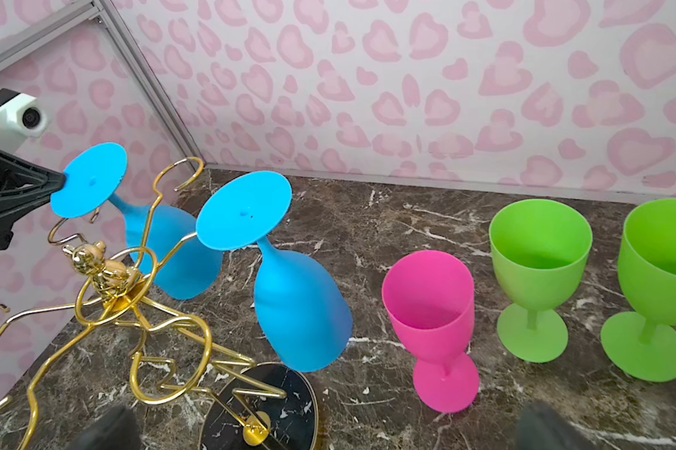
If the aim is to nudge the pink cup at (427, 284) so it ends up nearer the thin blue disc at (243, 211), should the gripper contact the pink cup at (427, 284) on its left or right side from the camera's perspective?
Right.
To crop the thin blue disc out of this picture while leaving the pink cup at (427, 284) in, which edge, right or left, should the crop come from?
Left.
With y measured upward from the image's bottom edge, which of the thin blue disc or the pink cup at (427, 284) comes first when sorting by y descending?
The thin blue disc.
